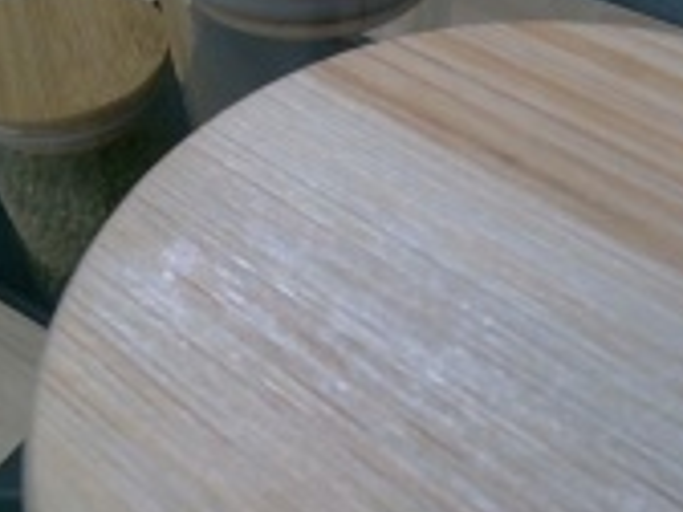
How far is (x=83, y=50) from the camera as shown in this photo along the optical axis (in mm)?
268

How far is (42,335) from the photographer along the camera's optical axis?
0.322m

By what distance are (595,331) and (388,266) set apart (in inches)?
0.73

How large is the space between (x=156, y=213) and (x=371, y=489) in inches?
1.34

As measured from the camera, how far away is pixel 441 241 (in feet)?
0.254

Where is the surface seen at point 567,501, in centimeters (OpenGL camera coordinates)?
(1.6, -1.8, -6.2)

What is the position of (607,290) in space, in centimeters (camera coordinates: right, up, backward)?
(2.2, -0.3, -7.2)

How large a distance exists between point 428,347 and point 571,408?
12 mm

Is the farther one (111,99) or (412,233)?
(111,99)

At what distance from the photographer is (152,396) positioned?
2.85 inches

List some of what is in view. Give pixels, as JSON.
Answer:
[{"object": "wood-lidded glass jar", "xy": [591, 432]}]

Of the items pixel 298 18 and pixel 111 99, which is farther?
pixel 111 99

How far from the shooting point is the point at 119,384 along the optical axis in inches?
2.89

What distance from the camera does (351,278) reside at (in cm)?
7.6

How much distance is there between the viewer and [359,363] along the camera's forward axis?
7.1 cm

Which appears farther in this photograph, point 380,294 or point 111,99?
point 111,99

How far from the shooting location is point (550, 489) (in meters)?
0.063
